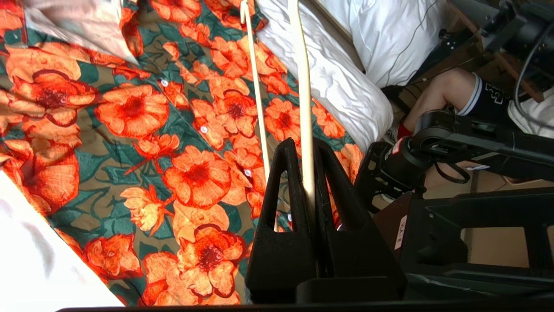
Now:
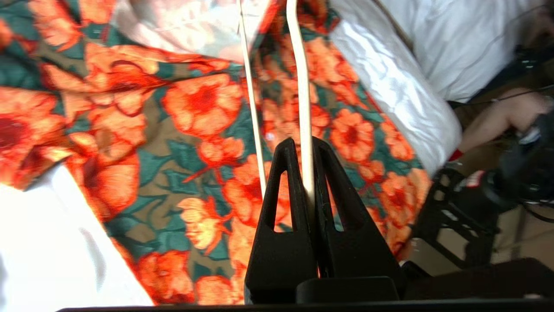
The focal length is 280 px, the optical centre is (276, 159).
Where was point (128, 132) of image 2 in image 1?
[64, 138]
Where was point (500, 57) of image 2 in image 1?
[427, 42]
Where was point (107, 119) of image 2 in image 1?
[42, 129]
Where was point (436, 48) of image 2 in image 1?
[371, 38]
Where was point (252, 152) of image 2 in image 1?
[188, 144]
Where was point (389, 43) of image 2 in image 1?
[316, 36]
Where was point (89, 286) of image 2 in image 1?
[38, 273]
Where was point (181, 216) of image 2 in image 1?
[124, 204]
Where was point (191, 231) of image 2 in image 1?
[135, 216]
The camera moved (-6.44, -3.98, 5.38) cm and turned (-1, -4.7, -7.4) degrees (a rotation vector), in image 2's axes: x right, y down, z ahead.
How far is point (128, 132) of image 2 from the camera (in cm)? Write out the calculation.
Match in image 1: (64, 138)
Lens distortion: small
Without the rotation = (64, 138) rotated by (1, 4.7, 7.4) degrees = (102, 110)
Parallax in x = 102 − 128 = -26 px
Pixels from centre = 102 − 276 = -174 px
Depth = (focal length × move right − pixels from centre × move ahead) ÷ parallax = (280 × (-6.44) − (-174) × 5.38) ÷ (-26) = (-1803.2 − (-936.12)) ÷ (-26) = -867.08 ÷ (-26) = 33.3 cm
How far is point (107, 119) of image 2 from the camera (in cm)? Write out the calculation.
Match in image 1: (42, 129)
Lens distortion: small
Without the rotation = (42, 129) rotated by (1, 4.7, 7.4) degrees = (84, 99)
Parallax in x = 84 − 107 = -23 px
Pixels from centre = 84 − 276 = -192 px
Depth = (focal length × move right − pixels from centre × move ahead) ÷ parallax = (280 × (-6.44) − (-192) × 5.38) ÷ (-23) = (-1803.2 − (-1032.96)) ÷ (-23) = -770.24 ÷ (-23) = 33.5 cm
